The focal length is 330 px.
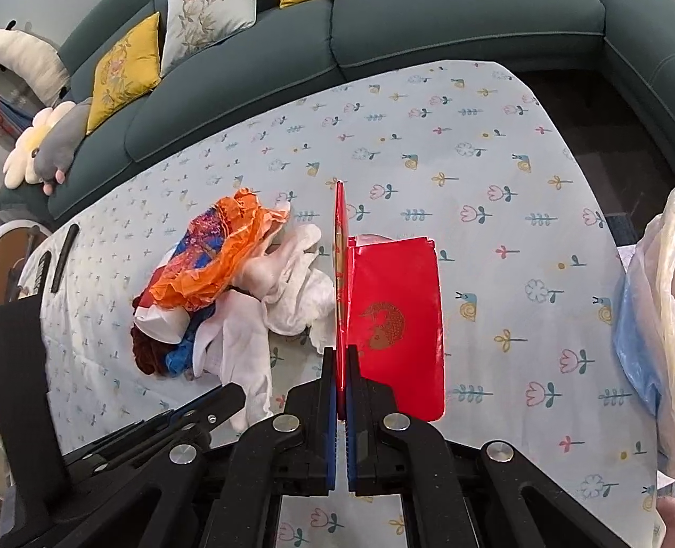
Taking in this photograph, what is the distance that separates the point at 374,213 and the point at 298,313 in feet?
0.34

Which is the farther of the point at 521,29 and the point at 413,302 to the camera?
the point at 521,29

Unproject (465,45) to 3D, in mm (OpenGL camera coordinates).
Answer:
(275, 497, -554)

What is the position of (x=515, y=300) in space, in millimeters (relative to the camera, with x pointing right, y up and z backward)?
(116, -17, -193)

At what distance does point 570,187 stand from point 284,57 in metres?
0.69

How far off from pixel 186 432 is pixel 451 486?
0.337 feet

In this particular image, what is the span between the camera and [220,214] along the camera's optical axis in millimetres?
248

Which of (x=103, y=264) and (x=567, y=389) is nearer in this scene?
(x=567, y=389)

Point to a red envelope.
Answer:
[339,248]

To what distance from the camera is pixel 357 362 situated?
0.356 ft

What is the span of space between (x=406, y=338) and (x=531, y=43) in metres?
0.78

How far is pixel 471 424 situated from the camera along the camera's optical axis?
0.17m

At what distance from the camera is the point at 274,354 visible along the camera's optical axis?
243 mm

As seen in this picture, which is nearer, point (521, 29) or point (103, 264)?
point (103, 264)

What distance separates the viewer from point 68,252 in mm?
502

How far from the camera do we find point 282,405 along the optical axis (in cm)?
22.2

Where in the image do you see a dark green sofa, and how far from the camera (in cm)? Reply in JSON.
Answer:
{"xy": [392, 25], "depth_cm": 55.7}

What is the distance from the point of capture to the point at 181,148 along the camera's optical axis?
821 millimetres

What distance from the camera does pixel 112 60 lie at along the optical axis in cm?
90.0
